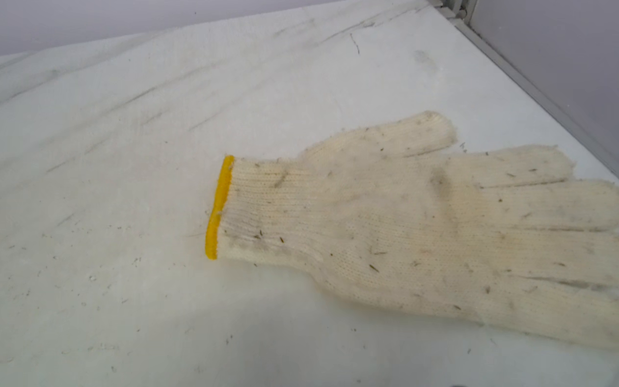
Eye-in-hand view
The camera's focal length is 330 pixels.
Question: Measure the point at (13, 140) to the point at (268, 133), straight line. Give it in millimetres. Digits only.
Answer: 199

Question: Give me the range from the camera to the point at (13, 140). Give it in millimetres. Digits only.
Answer: 244

Question: depth check: the point at (520, 68) beyond the point at (268, 133)? (yes/no)
Answer: Yes.

Question: Of the two, the point at (211, 48) and the point at (460, 152), which one is farther back?
Answer: point at (211, 48)

Question: Which is closer to where the photo was taken from, the point at (613, 65) or the point at (52, 336)?
Answer: point at (52, 336)

